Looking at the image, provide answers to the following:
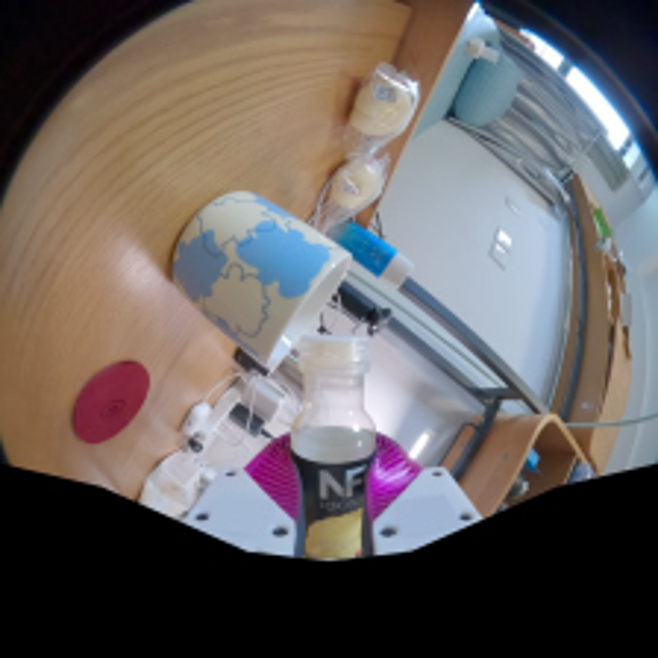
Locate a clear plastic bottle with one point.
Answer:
(342, 436)

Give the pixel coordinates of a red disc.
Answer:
(110, 400)

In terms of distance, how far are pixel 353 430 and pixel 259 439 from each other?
49.3 centimetres

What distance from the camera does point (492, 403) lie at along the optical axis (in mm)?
494

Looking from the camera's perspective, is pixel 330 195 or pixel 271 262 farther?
pixel 330 195

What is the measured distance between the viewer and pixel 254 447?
20.18 inches

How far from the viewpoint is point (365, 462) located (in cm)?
9.9

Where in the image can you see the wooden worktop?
[148, 148]

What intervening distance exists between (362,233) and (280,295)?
0.263m

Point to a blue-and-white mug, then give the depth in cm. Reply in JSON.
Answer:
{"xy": [259, 274], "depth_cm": 10.9}

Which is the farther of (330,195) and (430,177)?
(430,177)

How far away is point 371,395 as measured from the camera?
57.6 centimetres

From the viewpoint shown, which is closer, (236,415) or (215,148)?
(215,148)

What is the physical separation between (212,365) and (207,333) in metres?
0.084

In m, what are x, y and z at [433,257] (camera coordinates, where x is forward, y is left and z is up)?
(0.708, -0.307, 0.212)

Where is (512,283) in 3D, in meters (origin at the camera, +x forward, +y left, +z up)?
(0.739, -0.652, 0.158)

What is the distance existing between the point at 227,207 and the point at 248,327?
0.066 metres

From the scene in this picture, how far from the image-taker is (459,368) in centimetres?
58.3

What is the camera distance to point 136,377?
0.147 meters

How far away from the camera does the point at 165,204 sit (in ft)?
0.308

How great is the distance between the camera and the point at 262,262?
0.110 m
